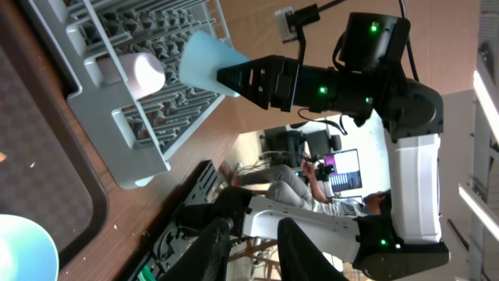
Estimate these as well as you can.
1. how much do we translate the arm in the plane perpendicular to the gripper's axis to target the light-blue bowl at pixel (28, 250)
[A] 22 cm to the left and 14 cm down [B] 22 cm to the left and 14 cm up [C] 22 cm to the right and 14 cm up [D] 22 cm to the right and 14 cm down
[A]
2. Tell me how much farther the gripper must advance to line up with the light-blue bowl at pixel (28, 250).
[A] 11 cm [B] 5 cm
[A]
